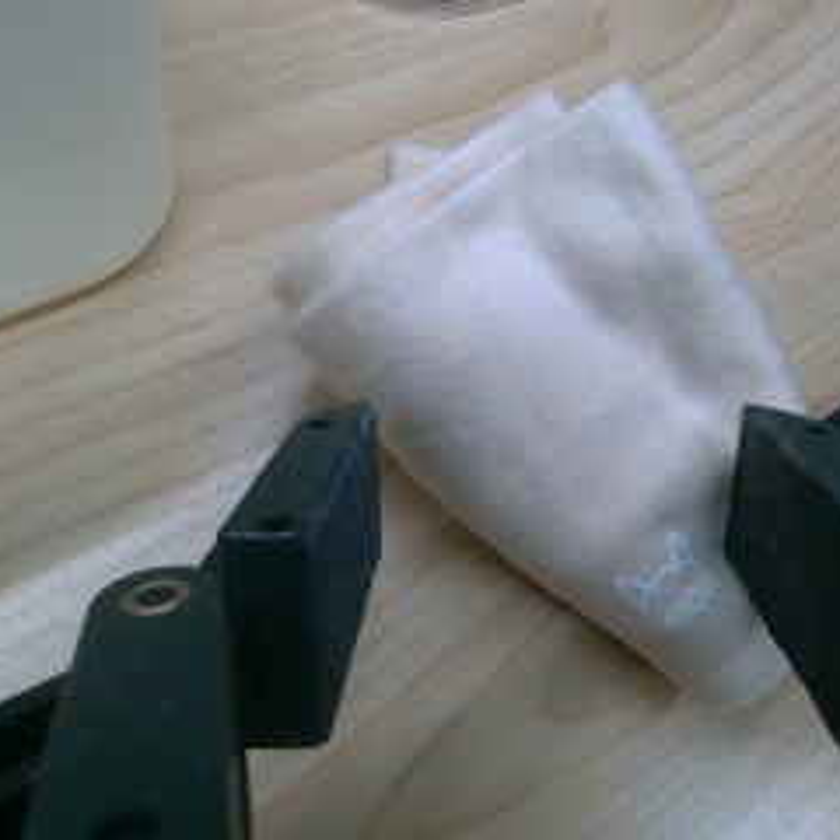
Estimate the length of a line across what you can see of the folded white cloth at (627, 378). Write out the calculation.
True size: about 4.8 cm
Edge pixels: (467, 523), (740, 277)
Size in pixels = sqrt((740 - 467)^2 + (523 - 277)^2) = 367 px
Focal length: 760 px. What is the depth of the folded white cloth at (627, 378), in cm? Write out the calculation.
Distance = focal length * true size / size in pixels = 760 * 4.8 / 367 = 9.9 cm
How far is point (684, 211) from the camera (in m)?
0.096
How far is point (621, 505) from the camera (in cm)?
9.5
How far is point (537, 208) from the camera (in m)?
0.095
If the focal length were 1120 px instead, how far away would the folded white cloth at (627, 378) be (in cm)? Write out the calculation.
Distance = focal length * true size / size in pixels = 1120 * 4.8 / 367 = 14.6 cm
